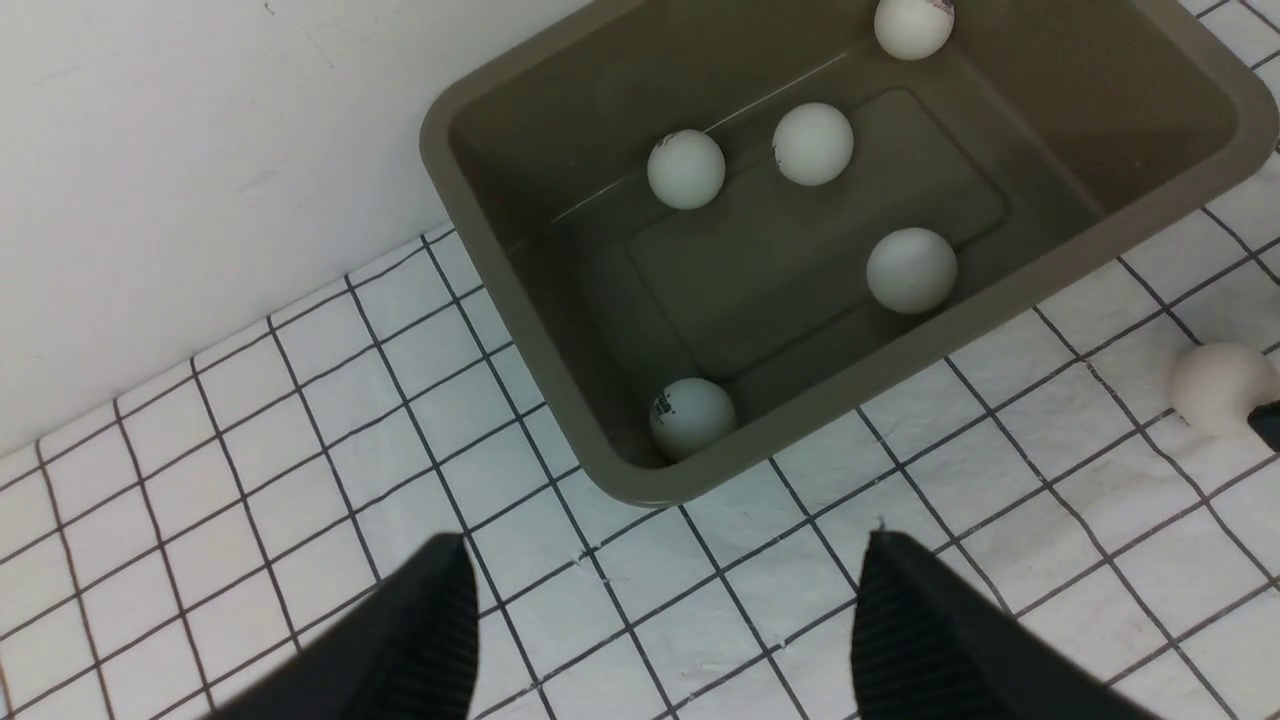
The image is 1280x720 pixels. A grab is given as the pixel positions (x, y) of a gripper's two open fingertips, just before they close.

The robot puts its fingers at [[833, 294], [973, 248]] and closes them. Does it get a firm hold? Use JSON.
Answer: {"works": true}

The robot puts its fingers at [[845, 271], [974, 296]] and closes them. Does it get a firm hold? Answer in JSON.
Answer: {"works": false, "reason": "blocked"}

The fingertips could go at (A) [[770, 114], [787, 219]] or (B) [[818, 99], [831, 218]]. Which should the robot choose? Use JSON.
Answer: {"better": "B", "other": "blocked"}

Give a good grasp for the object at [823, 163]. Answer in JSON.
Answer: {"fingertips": [[754, 161], [870, 157]]}

